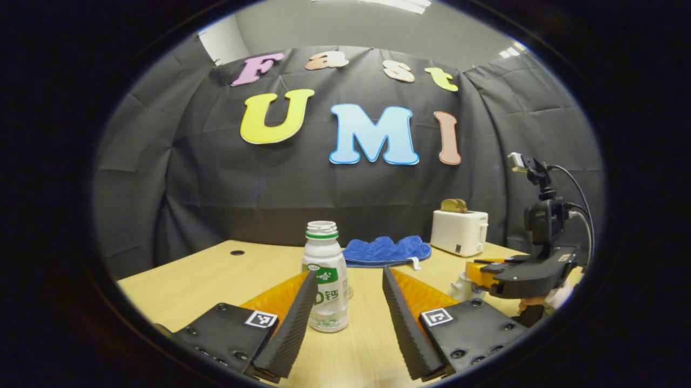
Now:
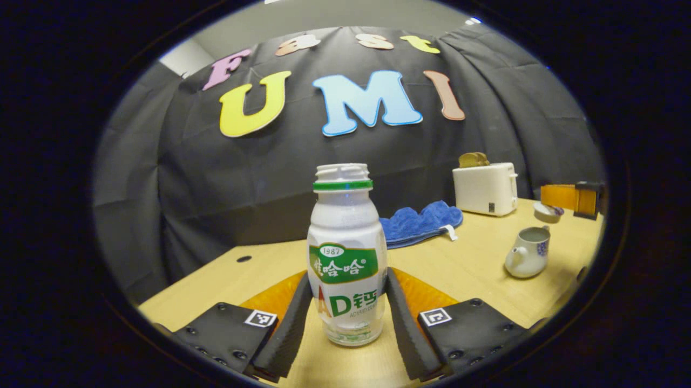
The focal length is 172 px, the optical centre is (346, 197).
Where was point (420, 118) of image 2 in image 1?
[416, 160]
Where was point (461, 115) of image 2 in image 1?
[456, 160]
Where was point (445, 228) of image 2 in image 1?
[411, 259]
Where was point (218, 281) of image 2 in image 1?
[211, 269]
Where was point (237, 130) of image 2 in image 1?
[255, 138]
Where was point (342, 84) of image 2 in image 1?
[356, 114]
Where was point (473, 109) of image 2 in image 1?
[471, 153]
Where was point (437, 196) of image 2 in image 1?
[415, 231]
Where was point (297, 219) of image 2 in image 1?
[292, 229]
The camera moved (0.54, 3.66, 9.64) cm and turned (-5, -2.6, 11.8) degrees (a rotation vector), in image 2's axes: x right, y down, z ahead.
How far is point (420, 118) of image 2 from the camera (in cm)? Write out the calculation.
Match in image 1: (416, 160)
Lens distortion: too large to triangulate
Depth by eye ≈ 54.1 cm
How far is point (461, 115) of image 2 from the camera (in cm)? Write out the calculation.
Match in image 1: (456, 160)
Lens distortion: too large to triangulate
Depth by eye ≈ 55.0 cm
